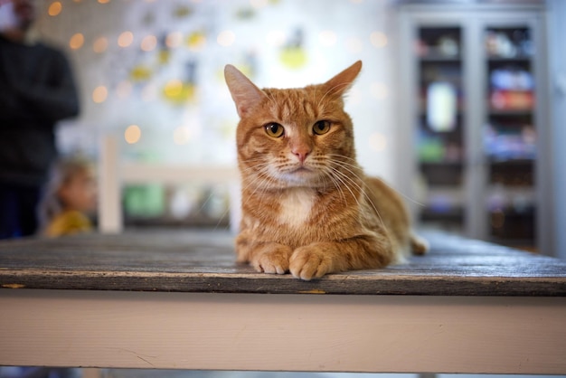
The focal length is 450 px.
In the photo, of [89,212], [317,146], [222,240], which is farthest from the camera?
[89,212]

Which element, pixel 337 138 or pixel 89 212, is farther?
pixel 89 212

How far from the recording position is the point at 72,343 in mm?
906

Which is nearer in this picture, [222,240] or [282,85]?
[222,240]

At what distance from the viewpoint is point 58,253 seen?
129 centimetres

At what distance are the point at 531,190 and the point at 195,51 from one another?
3197 mm

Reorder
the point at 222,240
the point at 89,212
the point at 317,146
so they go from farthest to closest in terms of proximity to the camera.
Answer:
the point at 89,212, the point at 222,240, the point at 317,146

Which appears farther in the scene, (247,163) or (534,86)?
(534,86)

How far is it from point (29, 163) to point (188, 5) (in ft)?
7.55

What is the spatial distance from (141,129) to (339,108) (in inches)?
129

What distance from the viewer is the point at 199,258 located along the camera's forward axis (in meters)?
1.22

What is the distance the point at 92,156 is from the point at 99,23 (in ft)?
3.74

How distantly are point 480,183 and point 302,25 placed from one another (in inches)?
81.1

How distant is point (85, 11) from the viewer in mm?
3381

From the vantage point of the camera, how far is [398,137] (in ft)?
12.6

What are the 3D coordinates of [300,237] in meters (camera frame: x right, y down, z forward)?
(0.04, 0.11, 1.04)

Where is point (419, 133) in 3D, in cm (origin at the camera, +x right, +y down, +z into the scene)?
(121, -49, 404)

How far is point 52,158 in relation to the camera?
8.02ft

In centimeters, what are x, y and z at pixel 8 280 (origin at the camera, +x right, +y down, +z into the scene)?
(-55, 18, 91)

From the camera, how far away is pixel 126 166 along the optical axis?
98.9 inches

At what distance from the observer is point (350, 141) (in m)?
1.12

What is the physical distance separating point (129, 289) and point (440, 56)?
3678mm

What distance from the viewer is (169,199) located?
403 centimetres
